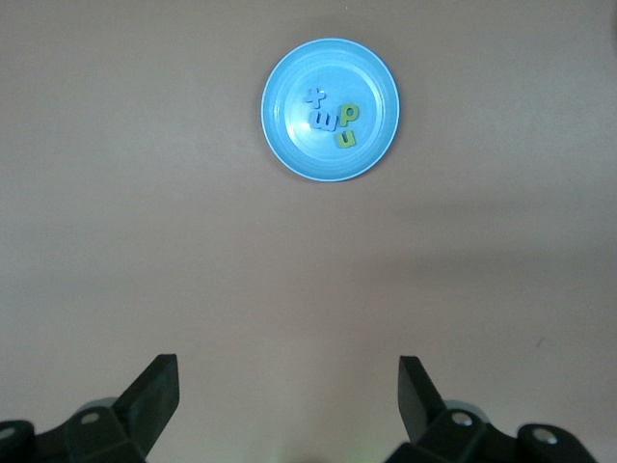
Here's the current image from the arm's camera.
For a 300 mm opening, is the blue plate at x=290, y=135 narrow enough? Reply YES or NO.
YES
